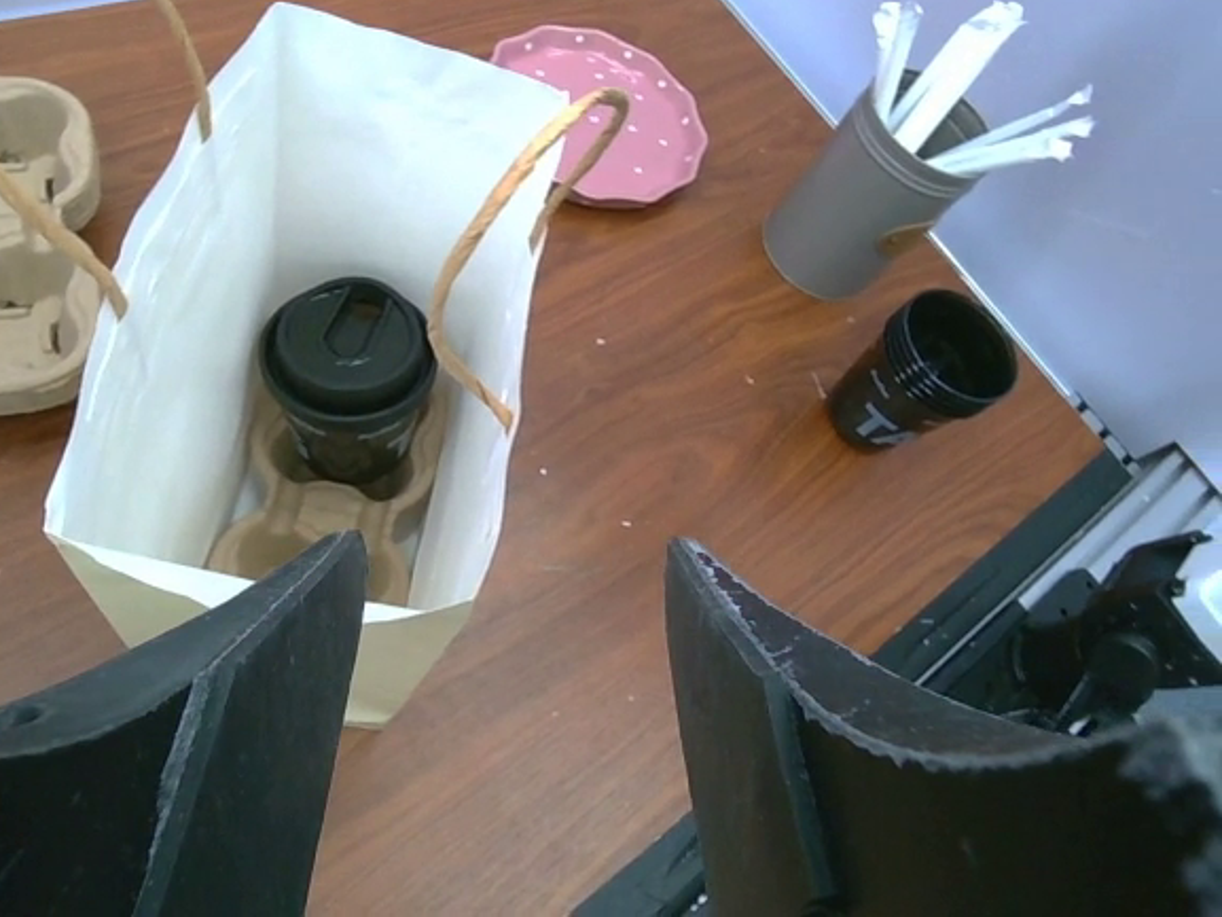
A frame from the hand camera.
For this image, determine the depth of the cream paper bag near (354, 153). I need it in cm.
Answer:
Approximately 36 cm
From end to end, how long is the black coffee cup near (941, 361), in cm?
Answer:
Approximately 13 cm
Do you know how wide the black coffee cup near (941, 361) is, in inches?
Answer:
Approximately 3 in
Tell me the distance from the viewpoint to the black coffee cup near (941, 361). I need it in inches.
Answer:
Approximately 23 in
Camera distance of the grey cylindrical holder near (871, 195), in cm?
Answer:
Approximately 60 cm
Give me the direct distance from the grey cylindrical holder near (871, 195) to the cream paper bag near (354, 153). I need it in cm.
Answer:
Approximately 40 cm
